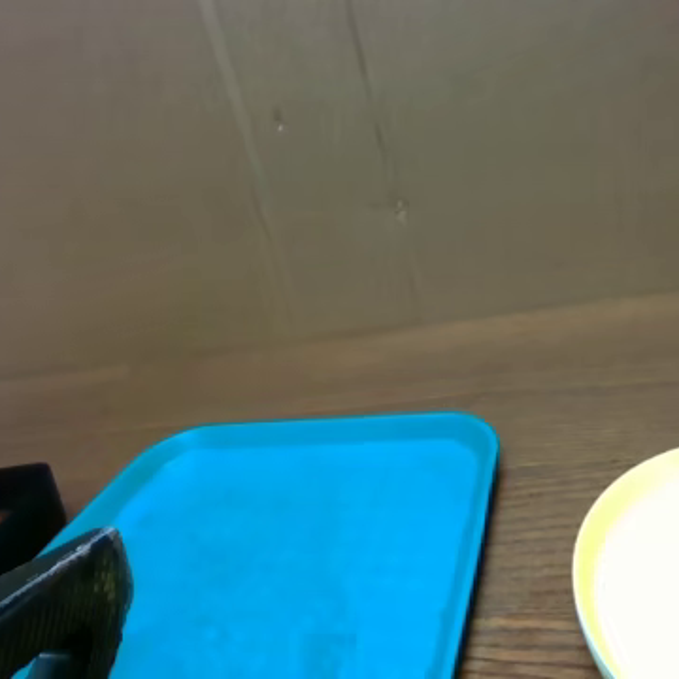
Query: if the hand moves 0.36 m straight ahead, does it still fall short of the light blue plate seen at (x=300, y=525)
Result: No
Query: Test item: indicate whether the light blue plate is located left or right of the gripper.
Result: Left
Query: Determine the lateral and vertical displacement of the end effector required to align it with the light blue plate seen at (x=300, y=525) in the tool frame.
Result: Left by 0.078 m, then down by 0.205 m
